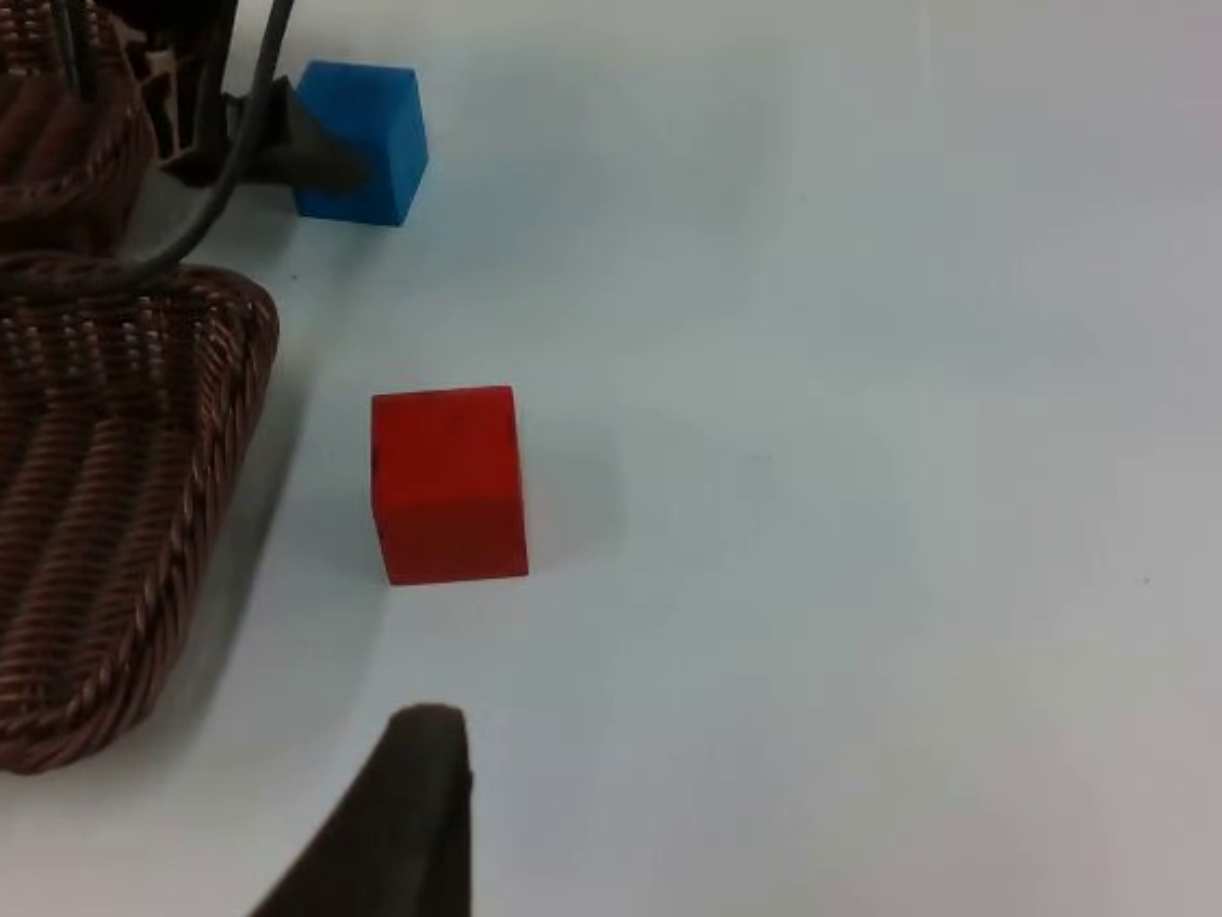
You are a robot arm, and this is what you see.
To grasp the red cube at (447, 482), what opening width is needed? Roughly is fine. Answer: 50 mm.
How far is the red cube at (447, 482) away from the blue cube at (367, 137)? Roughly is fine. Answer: 189 mm.
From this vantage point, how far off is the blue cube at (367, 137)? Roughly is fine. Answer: 554 mm.
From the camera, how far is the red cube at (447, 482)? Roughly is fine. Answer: 433 mm.
